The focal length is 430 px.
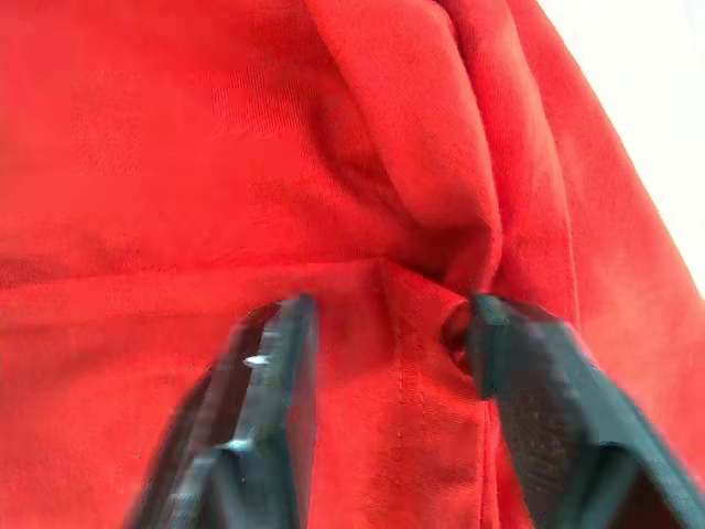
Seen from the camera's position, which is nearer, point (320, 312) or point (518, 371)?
point (518, 371)

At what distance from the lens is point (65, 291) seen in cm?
9.8

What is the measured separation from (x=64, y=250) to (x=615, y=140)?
130 mm

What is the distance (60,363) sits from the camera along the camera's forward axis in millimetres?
100

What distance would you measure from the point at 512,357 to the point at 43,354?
0.104 meters

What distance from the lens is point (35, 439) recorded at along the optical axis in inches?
3.94

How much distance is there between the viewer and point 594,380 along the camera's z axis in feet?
0.209

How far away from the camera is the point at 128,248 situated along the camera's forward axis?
98mm

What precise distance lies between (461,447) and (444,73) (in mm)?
80

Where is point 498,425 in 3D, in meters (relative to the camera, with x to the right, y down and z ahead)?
(0.034, 0.037, 0.099)

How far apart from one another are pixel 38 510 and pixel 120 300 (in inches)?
2.07

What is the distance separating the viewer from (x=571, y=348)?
69 mm

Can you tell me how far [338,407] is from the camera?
103 mm

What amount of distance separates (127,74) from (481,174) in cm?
8.4

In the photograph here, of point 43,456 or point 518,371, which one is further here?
point 43,456

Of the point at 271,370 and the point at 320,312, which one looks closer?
the point at 271,370

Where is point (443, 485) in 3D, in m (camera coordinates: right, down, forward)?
(0.021, 0.051, 0.099)

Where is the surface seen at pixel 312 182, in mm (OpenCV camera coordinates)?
(-9, -18, 98)

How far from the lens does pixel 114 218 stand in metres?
0.097

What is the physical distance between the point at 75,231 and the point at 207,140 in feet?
0.118

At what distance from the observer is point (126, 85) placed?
0.326 feet
